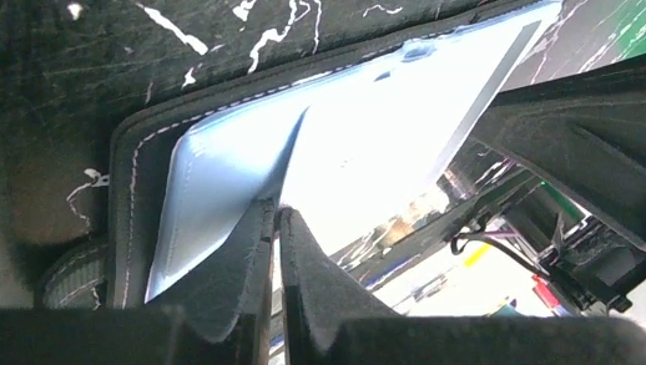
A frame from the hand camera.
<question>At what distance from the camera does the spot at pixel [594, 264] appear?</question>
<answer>Approximately 0.509 meters.</answer>
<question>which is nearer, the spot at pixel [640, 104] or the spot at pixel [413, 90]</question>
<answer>The spot at pixel [413, 90].</answer>
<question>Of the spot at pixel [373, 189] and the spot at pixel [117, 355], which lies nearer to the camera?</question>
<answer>The spot at pixel [117, 355].</answer>
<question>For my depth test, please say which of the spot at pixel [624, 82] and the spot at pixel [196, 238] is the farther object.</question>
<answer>The spot at pixel [624, 82].</answer>
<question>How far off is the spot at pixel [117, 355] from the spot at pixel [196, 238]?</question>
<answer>Approximately 0.105 meters.</answer>
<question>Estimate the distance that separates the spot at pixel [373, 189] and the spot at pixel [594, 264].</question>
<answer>Approximately 0.397 meters.</answer>
